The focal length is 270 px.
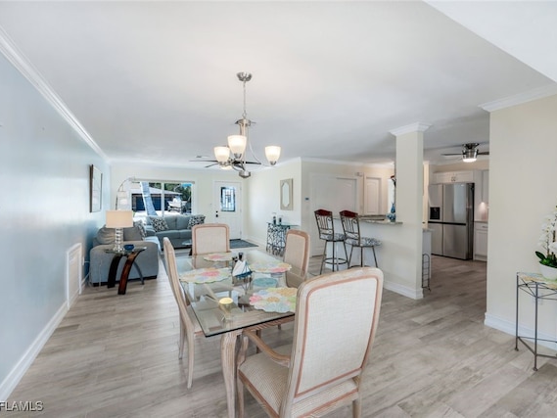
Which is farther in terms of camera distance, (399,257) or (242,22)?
(399,257)

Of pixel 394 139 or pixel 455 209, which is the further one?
pixel 455 209

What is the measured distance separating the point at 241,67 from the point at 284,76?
0.36 metres

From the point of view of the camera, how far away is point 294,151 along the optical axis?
5.41 m

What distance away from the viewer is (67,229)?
3.23 metres

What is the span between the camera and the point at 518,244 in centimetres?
256

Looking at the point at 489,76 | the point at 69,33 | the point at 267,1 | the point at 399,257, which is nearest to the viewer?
the point at 267,1

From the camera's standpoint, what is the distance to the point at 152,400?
1785 millimetres

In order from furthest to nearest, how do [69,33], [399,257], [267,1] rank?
[399,257], [69,33], [267,1]

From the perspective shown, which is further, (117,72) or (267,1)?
(117,72)

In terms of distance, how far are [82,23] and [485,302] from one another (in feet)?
15.4

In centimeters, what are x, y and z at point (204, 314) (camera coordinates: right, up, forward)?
(-43, -62, 160)

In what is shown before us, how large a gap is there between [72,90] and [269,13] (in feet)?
7.17

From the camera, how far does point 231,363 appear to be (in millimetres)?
1533

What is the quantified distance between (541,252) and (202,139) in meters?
4.47

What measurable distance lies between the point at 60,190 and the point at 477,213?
7096 mm

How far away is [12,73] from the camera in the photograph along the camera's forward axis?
6.52ft

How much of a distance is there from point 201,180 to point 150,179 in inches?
54.1

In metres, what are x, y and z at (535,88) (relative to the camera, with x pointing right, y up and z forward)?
(2.29, 1.07, 2.32)

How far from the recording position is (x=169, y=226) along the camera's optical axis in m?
7.62

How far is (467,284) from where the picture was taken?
409cm

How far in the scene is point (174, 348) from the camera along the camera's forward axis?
241 cm

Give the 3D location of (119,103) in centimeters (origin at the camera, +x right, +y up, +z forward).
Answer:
(-167, 112, 293)
